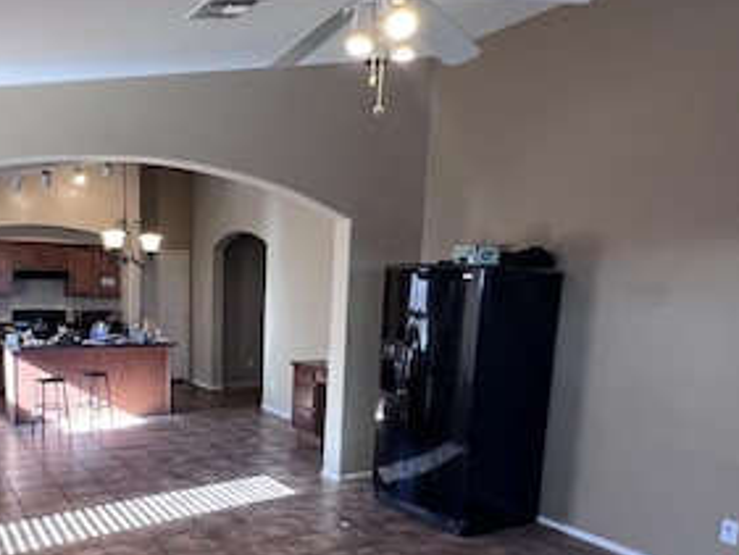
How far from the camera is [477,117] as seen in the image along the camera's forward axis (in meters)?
5.39

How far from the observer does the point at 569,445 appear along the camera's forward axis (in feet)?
15.1

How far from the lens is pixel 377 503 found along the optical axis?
486 cm

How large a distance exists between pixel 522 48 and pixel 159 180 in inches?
248

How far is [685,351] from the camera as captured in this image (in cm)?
409

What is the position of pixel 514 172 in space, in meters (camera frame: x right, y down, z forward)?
(0.91, -0.63, 5.09)

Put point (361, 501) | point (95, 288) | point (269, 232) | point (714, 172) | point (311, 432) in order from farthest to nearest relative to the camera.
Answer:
point (95, 288) → point (269, 232) → point (311, 432) → point (361, 501) → point (714, 172)

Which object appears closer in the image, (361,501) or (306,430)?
(361,501)

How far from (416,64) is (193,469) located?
11.9 ft

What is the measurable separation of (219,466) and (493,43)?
379cm

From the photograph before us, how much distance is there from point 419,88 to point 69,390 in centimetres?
481

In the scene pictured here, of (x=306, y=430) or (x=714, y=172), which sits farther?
(x=306, y=430)

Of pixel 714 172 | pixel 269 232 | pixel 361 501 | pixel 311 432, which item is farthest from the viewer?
pixel 269 232

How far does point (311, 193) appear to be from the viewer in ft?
16.9

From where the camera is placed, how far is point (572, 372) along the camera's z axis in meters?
4.63

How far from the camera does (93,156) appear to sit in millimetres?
4203

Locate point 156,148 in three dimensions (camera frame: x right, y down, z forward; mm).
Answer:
(-1374, -776, 4390)

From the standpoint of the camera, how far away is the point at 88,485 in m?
4.89

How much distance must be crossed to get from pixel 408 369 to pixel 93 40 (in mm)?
2725

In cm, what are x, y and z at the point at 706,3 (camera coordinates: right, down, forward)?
(164, -130, 418)

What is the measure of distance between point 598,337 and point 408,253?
165 cm

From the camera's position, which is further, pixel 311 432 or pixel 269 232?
pixel 269 232

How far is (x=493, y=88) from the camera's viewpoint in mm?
5281
